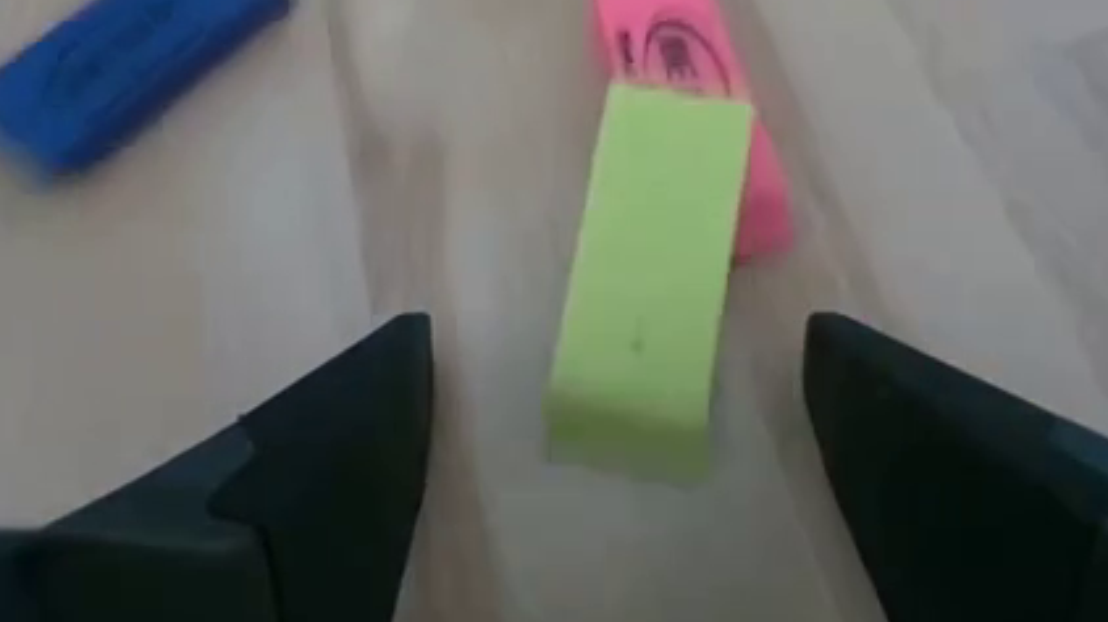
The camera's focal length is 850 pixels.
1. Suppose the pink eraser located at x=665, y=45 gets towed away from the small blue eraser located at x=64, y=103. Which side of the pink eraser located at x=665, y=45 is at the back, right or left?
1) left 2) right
1
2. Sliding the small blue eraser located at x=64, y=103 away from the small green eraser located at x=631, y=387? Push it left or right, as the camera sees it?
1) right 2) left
2
